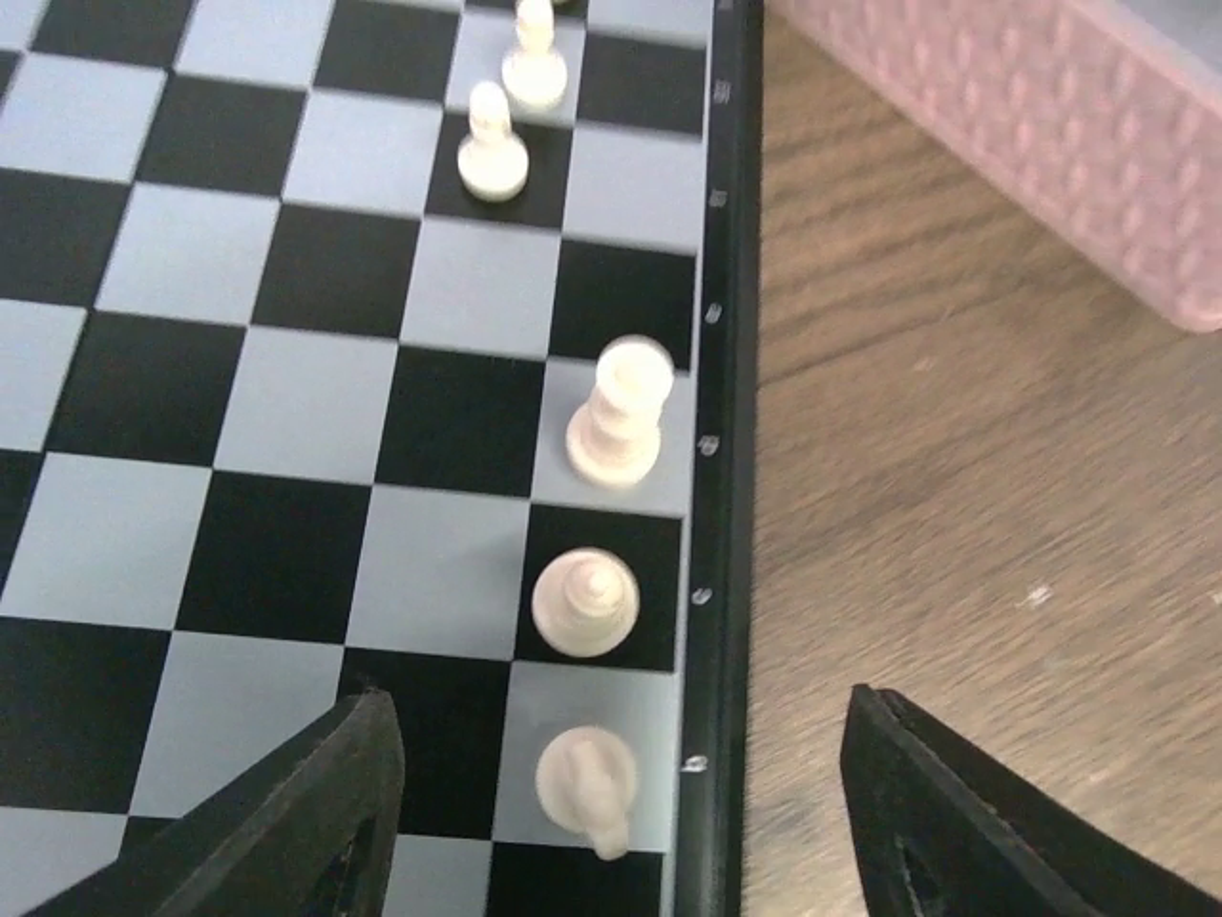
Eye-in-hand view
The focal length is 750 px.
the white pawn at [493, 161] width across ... 13 mm
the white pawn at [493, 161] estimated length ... 25 mm
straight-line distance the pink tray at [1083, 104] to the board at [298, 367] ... 192 mm
